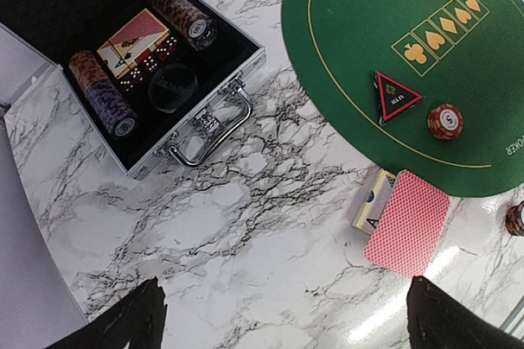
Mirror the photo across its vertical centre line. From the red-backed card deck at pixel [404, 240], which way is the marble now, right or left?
right
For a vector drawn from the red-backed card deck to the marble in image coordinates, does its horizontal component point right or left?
left
